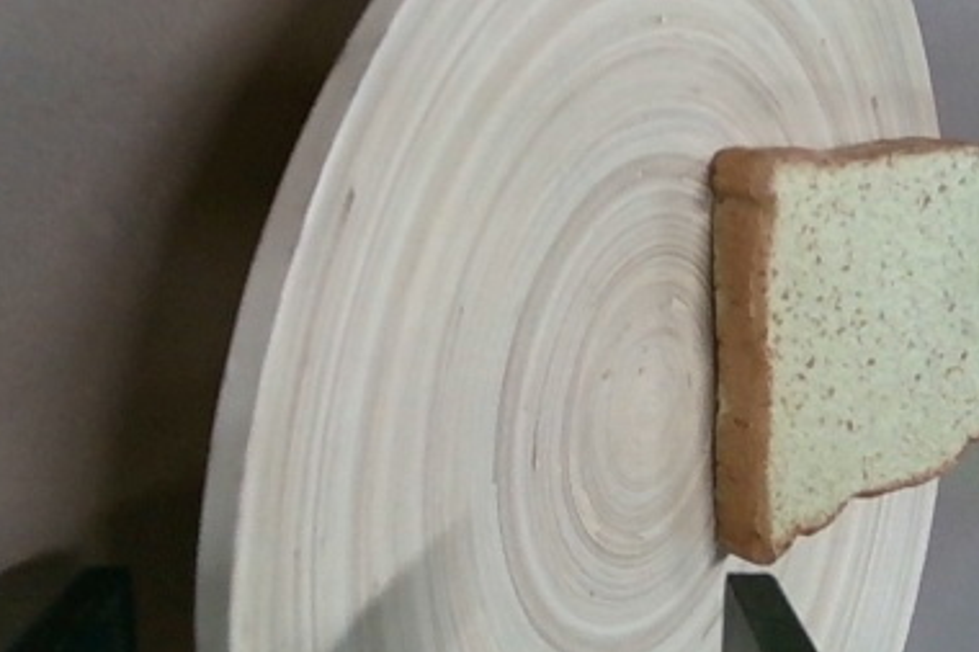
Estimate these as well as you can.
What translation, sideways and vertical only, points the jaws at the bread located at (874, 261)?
12.2 centimeters to the right, 3.7 centimeters up
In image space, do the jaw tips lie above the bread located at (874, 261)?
No
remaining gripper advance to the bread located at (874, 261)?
About 13.2 centimeters
